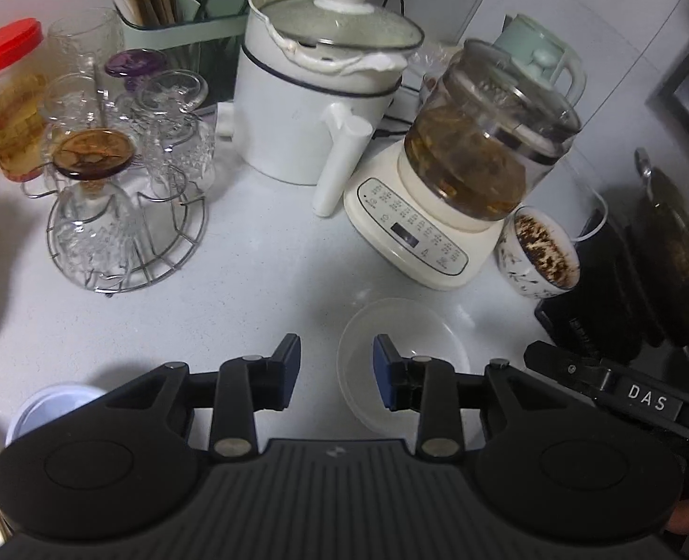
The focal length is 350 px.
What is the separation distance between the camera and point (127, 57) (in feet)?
0.730

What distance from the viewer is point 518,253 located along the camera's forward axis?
14.50 inches

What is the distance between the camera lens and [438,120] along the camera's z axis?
31.8 centimetres

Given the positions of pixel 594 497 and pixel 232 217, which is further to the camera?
pixel 232 217

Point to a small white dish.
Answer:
(56, 408)

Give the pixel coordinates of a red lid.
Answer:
(6,47)

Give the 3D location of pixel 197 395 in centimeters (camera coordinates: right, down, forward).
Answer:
(-4.3, 3.4, 9.4)

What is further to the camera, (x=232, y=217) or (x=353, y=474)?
(x=232, y=217)

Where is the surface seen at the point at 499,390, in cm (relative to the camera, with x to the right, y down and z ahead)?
(4.1, 2.9, 8.4)

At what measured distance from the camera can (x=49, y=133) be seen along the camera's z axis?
20.7 centimetres

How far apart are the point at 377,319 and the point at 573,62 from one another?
1.956 feet

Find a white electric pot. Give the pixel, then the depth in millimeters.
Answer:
[310, 102], 281 millimeters

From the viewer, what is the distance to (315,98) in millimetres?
277

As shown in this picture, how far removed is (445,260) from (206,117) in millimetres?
336

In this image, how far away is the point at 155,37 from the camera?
0.251 metres

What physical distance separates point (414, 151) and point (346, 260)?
139mm

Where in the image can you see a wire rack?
(143,260)

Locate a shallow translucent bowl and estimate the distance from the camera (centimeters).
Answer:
(423, 327), 30.5 centimeters

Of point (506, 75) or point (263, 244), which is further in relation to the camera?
point (263, 244)

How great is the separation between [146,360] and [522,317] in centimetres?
41.5

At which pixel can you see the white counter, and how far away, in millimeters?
(263, 267), 325 millimeters

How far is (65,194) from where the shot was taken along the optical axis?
18.4cm

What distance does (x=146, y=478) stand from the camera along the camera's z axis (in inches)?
1.86
